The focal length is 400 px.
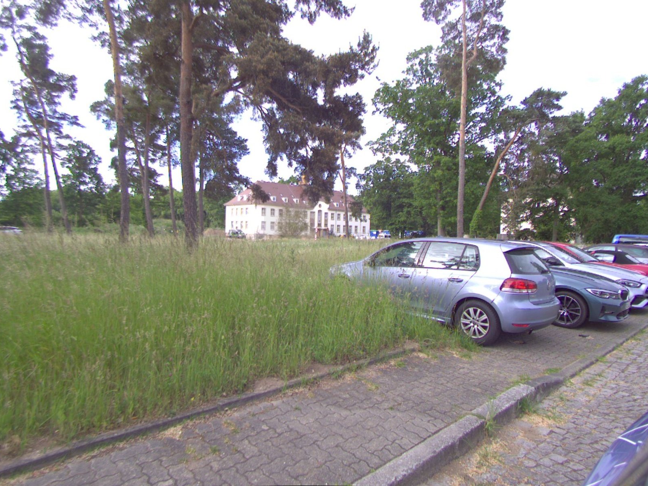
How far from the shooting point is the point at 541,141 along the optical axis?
48.7 metres

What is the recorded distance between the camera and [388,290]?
5.49 m

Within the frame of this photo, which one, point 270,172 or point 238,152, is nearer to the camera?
point 238,152

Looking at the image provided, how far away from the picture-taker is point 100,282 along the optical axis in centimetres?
362

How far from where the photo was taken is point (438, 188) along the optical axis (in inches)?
2184

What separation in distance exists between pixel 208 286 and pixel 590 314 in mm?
7014

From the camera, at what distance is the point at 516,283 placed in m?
5.59

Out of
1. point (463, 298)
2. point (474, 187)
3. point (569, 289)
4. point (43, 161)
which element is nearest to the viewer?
point (463, 298)

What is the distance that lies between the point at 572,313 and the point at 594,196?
61506 mm

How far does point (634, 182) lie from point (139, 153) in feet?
239

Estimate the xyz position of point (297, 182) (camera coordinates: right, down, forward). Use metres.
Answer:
(-0.82, -1.74, 12.06)

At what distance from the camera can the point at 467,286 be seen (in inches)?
231

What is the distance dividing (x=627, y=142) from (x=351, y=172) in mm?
40477

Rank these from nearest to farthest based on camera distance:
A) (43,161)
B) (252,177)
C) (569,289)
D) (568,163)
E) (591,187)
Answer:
(569,289), (252,177), (43,161), (568,163), (591,187)

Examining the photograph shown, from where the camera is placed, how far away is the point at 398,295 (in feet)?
19.3

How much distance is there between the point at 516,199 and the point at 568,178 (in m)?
19.3

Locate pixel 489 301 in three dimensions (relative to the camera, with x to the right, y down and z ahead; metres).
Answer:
(2.30, 0.78, 5.72)

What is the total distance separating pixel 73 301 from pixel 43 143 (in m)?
51.8

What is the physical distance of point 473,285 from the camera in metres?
5.82

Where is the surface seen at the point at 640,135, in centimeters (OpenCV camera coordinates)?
(4716, -1548, 6184)

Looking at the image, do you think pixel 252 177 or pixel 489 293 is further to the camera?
pixel 252 177

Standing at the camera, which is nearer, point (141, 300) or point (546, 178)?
point (141, 300)

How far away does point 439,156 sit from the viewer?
5159cm
